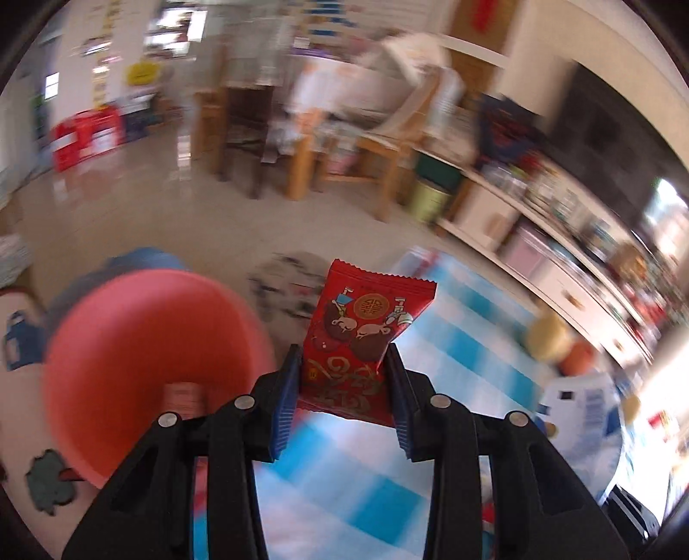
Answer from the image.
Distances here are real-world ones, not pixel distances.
the point at (428, 260) to the point at (364, 459) straight line: 13.5 inches
the point at (148, 224) camera depth: 39.5 inches
the point at (308, 491) observed depth: 6.6 inches
camera range gap the point at (405, 175) over the point at (280, 480): 54.6 inches
the point at (428, 260) range from camera: 17.6 inches
closer one (the point at (364, 459), the point at (426, 322)): the point at (364, 459)
